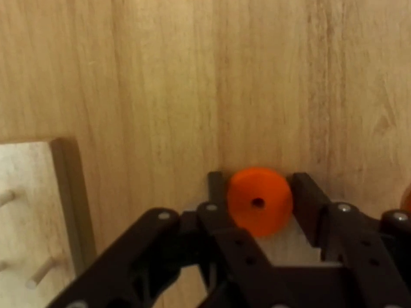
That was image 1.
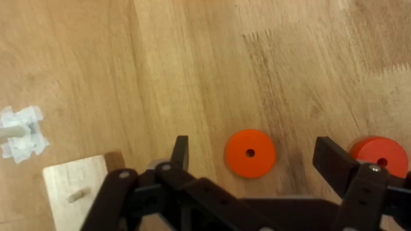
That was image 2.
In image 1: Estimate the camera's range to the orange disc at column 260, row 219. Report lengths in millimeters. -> approx. 162 millimeters
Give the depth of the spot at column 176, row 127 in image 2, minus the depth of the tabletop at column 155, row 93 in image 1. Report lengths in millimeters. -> 30 millimeters
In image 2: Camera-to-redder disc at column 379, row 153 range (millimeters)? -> approx. 168 millimeters
